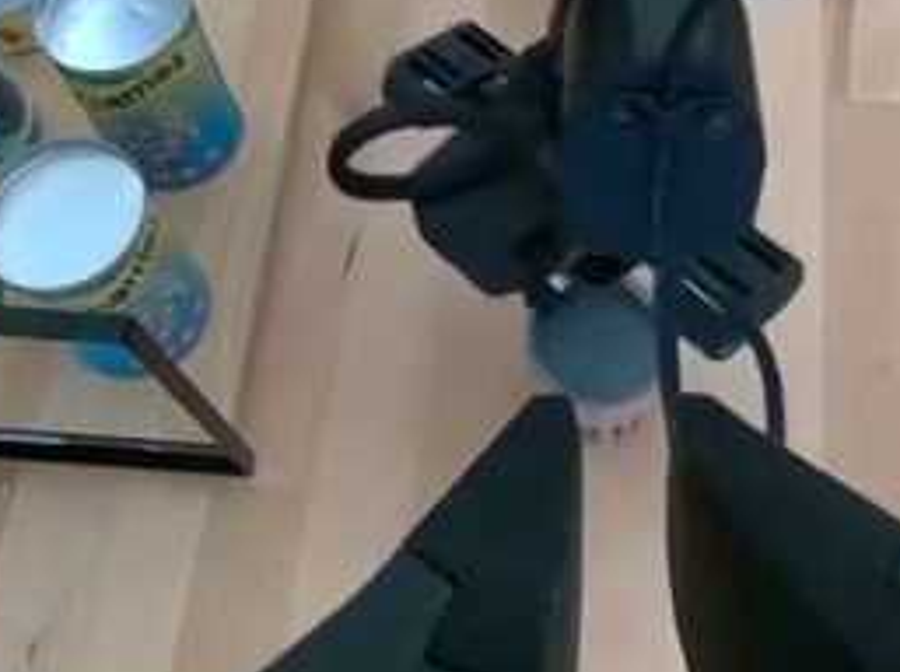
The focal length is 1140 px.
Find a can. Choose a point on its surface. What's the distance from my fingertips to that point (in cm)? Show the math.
Where the fingertips would meet: pixel (615, 452), depth ≈ 10.9 cm
Can: pixel (124, 33), depth ≈ 48.2 cm
Ahead = object depth - fingertip depth = 48.2 - 10.9 = 37.3 cm
Right of the fingertips ≈ -17.3 cm
Down from the fingertips ≈ -11.5 cm
Total distance = √(ahead² + right² + down²) = √(37.3² + (-17.3)² + (-11.5)²) = 42.7 cm
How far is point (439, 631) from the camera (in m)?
0.061
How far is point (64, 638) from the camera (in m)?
0.508
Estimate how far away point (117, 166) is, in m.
0.452
